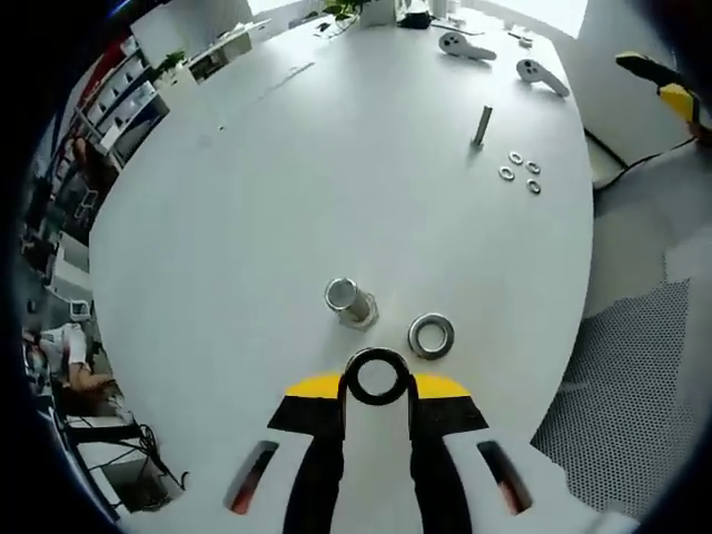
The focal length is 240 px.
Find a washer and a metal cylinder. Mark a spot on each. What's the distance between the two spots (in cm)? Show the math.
Washer: pixel (441, 322), depth ≈ 17.7 cm
Metal cylinder: pixel (347, 300), depth ≈ 12.3 cm
Offset in the image plane ≈ 7.1 cm
Depth offset = 17.7 - 12.3 = 5.4 cm
Straight-line distance = √(offset in the image plane² + depth offset²) = √(7.1² + 5.4²) = 8.9 cm
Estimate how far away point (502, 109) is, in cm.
26.0
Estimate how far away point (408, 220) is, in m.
0.21
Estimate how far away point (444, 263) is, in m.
0.19
